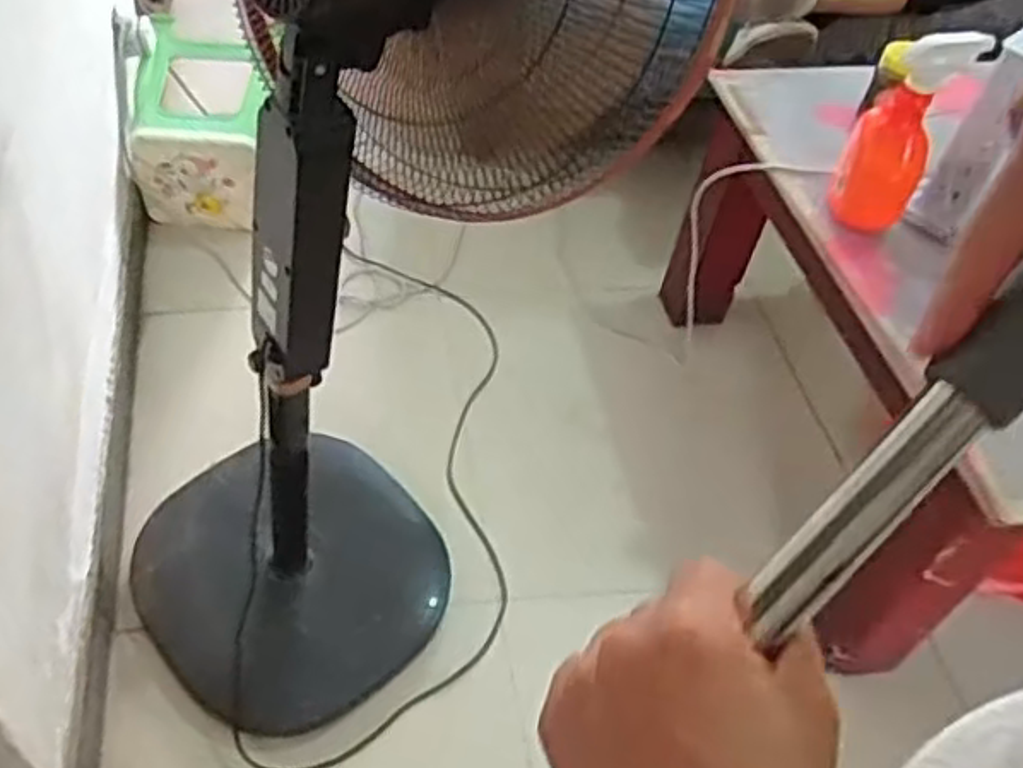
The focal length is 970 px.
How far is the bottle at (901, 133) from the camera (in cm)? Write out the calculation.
Opposite edges: (952, 33), (845, 230)
Physical span ≈ 29.7 cm
Span in the image = √((952 − 845)² + (230 − 33)²) = 224 px
Distance = focal length × physical span / span in the image = 970 × 29.7 / 224 = 128.6 cm
